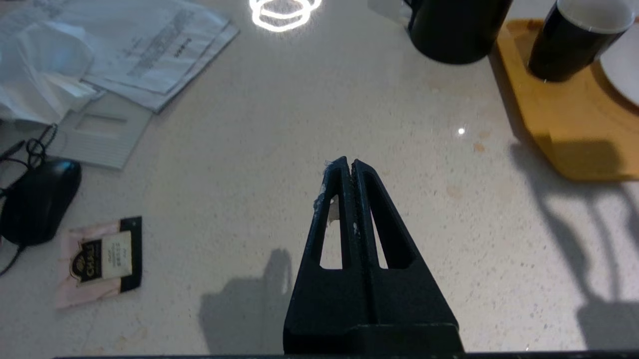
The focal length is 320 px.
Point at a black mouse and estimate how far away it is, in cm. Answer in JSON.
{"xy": [41, 193], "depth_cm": 39.5}
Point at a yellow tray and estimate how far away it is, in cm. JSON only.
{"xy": [580, 117], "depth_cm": 45.0}
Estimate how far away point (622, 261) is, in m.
0.357
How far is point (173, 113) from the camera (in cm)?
47.9
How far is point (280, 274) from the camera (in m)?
0.363
